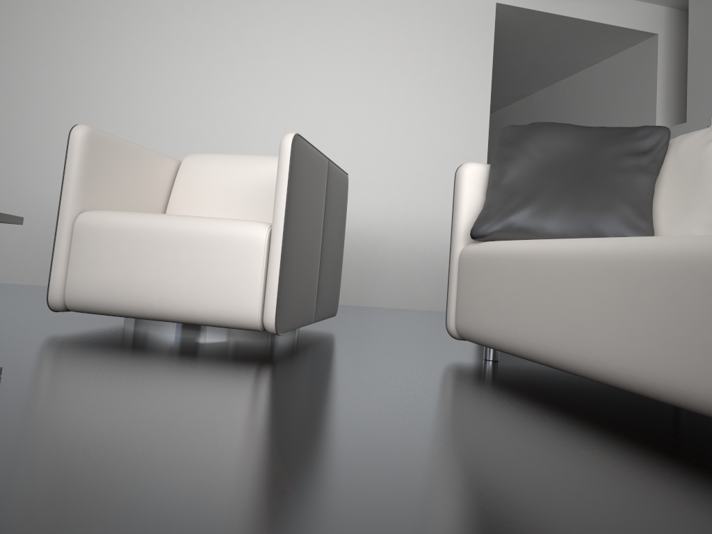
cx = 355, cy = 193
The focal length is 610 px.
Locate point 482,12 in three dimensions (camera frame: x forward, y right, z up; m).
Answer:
(4.47, 0.92, 1.32)

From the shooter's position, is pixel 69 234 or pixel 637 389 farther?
pixel 69 234

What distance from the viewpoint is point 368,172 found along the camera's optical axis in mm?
4149

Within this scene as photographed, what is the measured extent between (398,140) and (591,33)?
1.97m

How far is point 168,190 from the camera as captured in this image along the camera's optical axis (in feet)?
8.30

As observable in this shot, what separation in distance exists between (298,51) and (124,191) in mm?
2165

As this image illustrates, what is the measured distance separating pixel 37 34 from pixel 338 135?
195 cm

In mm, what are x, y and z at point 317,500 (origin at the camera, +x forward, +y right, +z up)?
(711, -45, -356)

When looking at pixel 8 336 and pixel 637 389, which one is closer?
pixel 637 389

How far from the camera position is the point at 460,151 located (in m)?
4.33

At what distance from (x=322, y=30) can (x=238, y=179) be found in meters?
1.99

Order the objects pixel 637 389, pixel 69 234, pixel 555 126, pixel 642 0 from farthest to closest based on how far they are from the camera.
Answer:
pixel 642 0, pixel 555 126, pixel 69 234, pixel 637 389

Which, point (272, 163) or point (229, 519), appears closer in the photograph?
point (229, 519)

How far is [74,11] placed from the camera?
3.78 m

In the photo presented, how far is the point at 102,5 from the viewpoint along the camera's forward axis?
3.83m

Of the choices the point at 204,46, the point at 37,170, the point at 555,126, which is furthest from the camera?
the point at 204,46

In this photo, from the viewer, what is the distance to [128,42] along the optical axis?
12.6 ft

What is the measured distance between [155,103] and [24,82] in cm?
76

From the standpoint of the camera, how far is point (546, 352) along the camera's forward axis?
1515 mm

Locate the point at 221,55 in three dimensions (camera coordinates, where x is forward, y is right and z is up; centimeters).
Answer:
(398, -87, 89)

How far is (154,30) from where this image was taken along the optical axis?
12.8 ft

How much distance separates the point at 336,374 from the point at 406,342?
0.81 metres

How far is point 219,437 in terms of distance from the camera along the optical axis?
0.93 m
